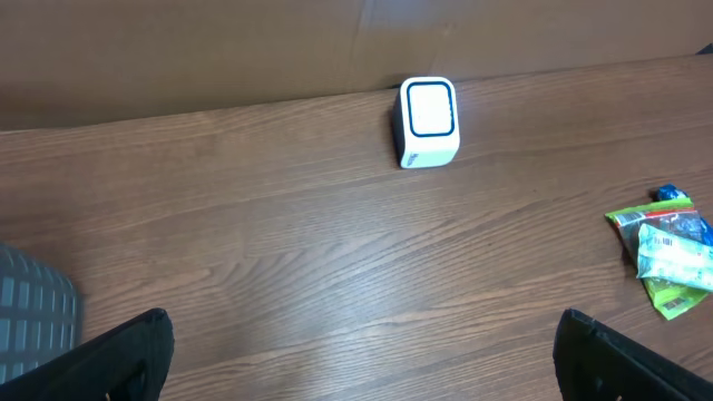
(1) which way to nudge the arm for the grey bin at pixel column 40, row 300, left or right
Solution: left
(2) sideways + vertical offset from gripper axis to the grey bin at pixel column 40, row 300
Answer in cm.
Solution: left: 32.0 cm, down: 17.5 cm
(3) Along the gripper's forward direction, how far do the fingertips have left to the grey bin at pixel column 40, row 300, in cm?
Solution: roughly 20.7 cm
